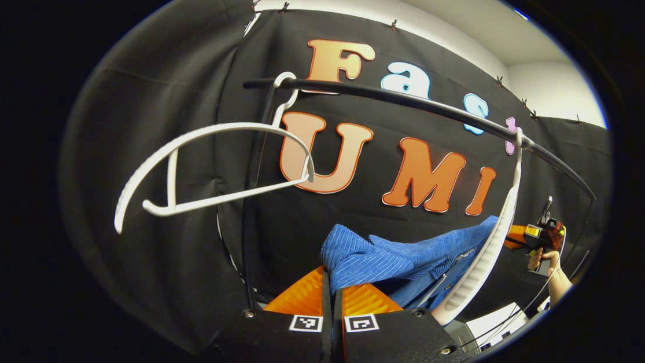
closer to camera: the black rail located at (427, 108) or pixel (228, 219)? Reply in plain English. -> The black rail located at (427, 108) is closest.
camera to pixel (312, 282) distance pls
[metres] Reply in plain English. -> 0.110 metres.
How far is pixel (396, 168) away from the black rail located at (427, 108) in metres? Reply in plain English. -> It's about 0.526 metres.
Depth ordering question: pixel (396, 168) in front of pixel (361, 283) relative to the camera? -> No
Q: distance between pixel (379, 62) and pixel (299, 204) in metres? Reply in plain English. -> ~0.757 metres
Is the camera closer to pixel (379, 62) than to pixel (223, 263)? -> Yes
Not the pixel distance, the real one: how far is pixel (223, 263) from pixel (228, 219) in metres? Reply in plain English. -> I get 0.271 metres.
